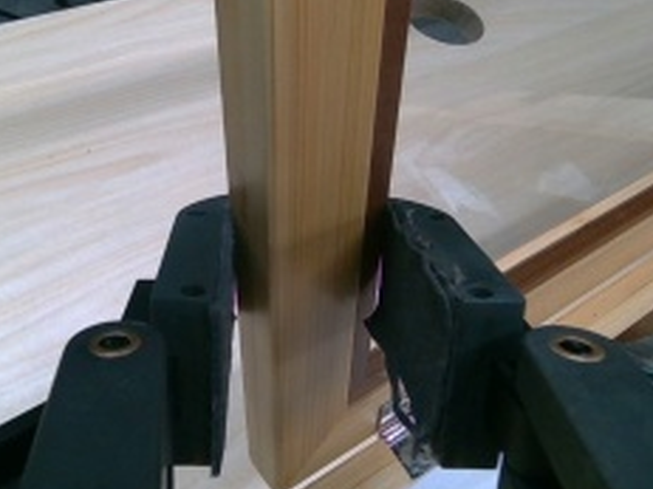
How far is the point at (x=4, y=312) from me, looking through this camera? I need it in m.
I'd estimate 0.214 m.
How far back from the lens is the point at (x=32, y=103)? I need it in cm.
Depth: 27.1 cm.
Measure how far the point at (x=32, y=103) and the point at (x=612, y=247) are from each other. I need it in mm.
Roughly 244 mm in a straight line.
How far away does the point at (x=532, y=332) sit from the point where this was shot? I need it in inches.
Roughly 3.0 in.
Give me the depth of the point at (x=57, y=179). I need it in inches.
Looks like 9.9 in.
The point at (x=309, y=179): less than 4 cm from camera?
no
